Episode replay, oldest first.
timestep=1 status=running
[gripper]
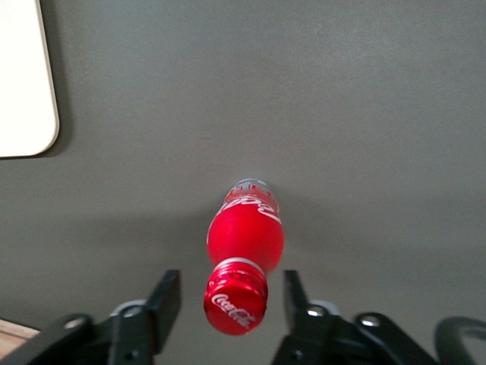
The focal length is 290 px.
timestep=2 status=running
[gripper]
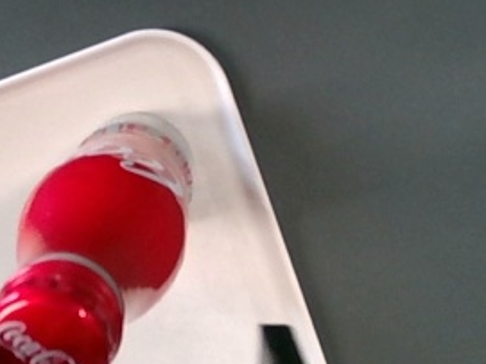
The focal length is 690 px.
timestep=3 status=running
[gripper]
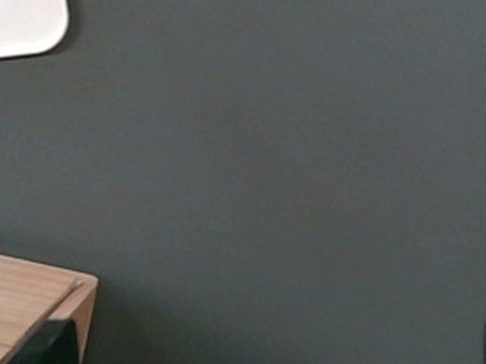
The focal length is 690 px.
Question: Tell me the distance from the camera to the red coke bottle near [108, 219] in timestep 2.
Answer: about 17.9 cm

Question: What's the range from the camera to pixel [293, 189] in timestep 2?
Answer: about 32.4 cm

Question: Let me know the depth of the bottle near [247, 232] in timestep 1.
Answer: about 17.0 cm

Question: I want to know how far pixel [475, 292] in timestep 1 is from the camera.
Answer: about 31.1 cm

